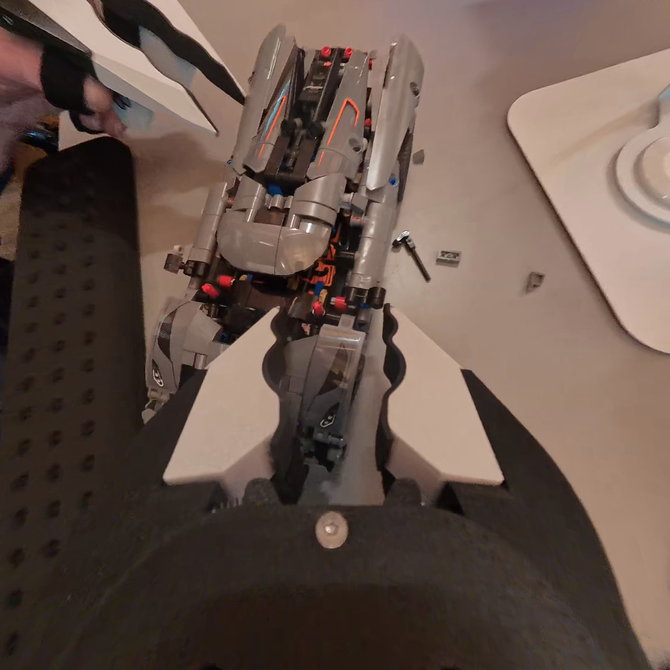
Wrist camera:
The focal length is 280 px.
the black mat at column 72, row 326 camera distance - 207 millimetres.
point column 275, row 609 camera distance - 41 millimetres.
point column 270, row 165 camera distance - 158 millimetres.
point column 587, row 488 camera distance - 160 millimetres.
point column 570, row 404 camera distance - 173 millimetres.
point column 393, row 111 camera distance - 170 millimetres.
